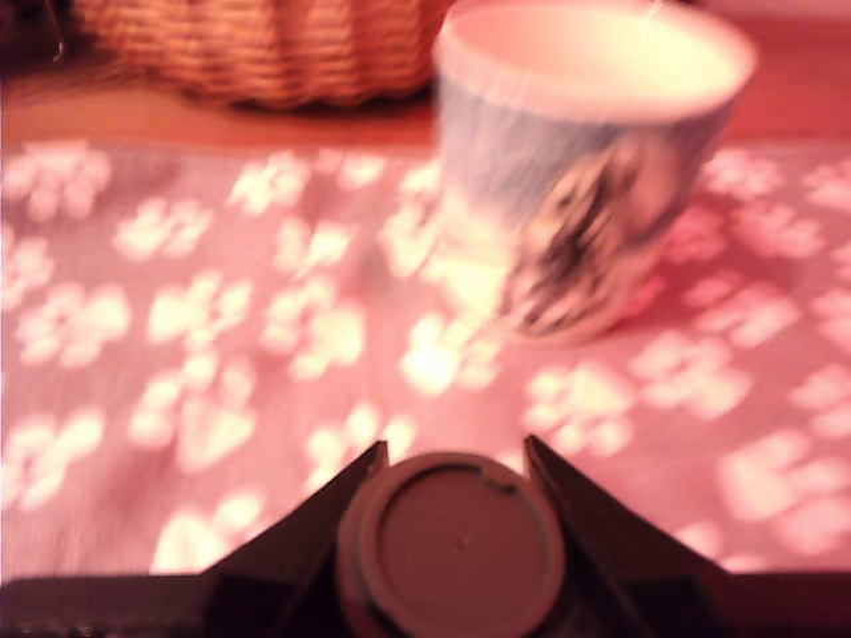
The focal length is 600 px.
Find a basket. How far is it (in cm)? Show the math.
Location: (266, 53)
Edges: (112, 54), (430, 54)
Span in pixels = 430 - 112 = 318 px
Physical span ≈ 15.0 cm
Distance = focal length × physical span / span in pixels = 600 × 15.0 / 318 = 28.3 cm
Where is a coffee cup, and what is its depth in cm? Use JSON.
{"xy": [584, 160], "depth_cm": 14.6}
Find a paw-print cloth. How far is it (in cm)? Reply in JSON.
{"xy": [200, 346], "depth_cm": 19.7}
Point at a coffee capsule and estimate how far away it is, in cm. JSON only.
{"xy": [452, 546], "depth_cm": 8.3}
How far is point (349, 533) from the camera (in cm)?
8.6
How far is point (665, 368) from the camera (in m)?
0.20
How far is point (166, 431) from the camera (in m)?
0.17
